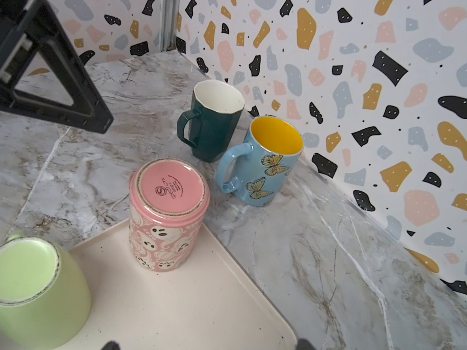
Vertical direction in the photo, the dark green mug at (212, 116) to the pale green mug at (33, 284): down.
To be horizontally centred in the photo, the pale green mug at (33, 284) would need to move right.
In this photo, the way the cream plastic tray at (204, 338) must go, left or right, to reach the pale green mug at (33, 284) is left.
toward the blue butterfly mug at (267, 154), the camera-relative depth direction for the pale green mug at (33, 284): farther
compared to the pale green mug at (33, 284), the dark green mug at (212, 116) is more to the right in this shot.
Pushing the cream plastic tray at (204, 338) to the pale green mug at (33, 284) moves it, in depth from the camera, closer
Carrying the blue butterfly mug at (267, 154) to the pale green mug at (33, 284) means a horizontal move to the left in the frame.
Pushing the pale green mug at (33, 284) to the dark green mug at (212, 116) moves it, in depth from the camera, farther
